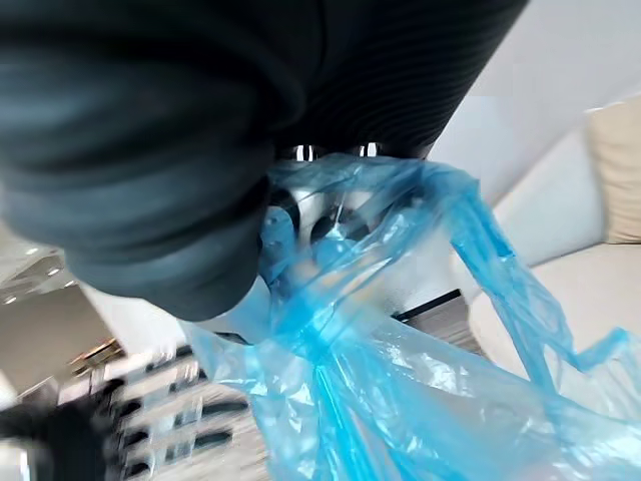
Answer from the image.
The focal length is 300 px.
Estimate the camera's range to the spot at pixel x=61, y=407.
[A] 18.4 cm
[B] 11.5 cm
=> A
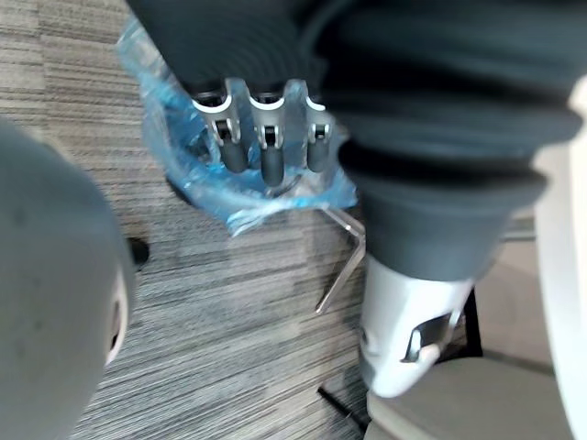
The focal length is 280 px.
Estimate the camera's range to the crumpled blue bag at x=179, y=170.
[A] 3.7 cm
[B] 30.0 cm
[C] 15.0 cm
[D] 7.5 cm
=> B
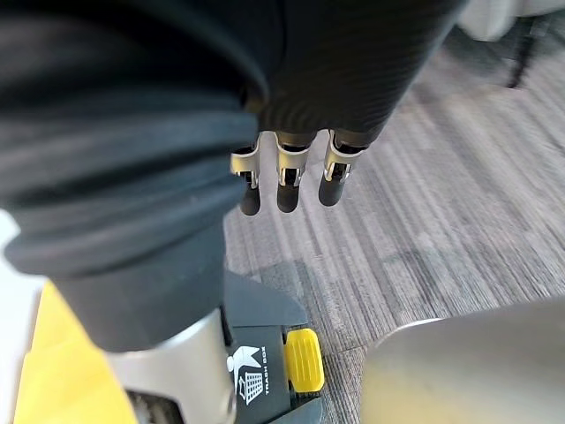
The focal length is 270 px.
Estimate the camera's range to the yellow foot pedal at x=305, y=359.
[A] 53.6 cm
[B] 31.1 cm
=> A
